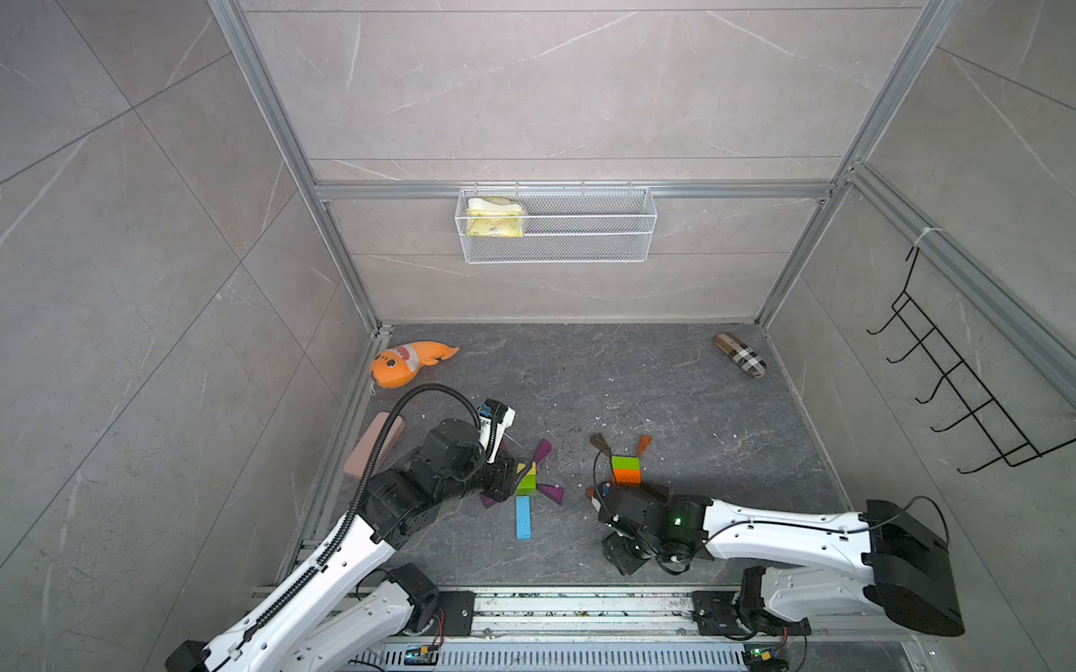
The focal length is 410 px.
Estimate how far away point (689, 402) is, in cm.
105.0
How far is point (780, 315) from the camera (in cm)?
121.7
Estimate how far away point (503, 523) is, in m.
0.861
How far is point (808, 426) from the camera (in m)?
1.065
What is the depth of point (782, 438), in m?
0.991
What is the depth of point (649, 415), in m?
1.028
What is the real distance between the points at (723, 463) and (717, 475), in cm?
3.4
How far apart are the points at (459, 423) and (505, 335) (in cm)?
66.4
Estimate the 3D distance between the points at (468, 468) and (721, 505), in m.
0.348
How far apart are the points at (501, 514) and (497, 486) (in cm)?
28.5
